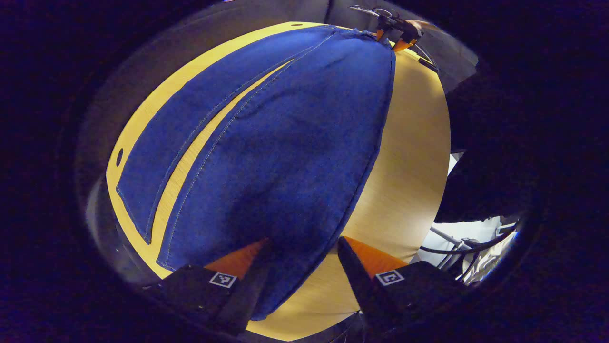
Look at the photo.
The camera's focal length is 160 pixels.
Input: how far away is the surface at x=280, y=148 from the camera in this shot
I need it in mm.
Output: ~136 millimeters.
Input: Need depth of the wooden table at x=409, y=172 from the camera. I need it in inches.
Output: ~5.8 inches.
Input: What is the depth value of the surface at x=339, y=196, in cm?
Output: ~13.5 centimeters.
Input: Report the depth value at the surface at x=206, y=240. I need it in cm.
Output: ~11.3 centimeters.
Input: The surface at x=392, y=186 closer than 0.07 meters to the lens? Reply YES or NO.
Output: NO.
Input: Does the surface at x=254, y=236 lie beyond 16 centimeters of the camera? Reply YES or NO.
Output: NO.
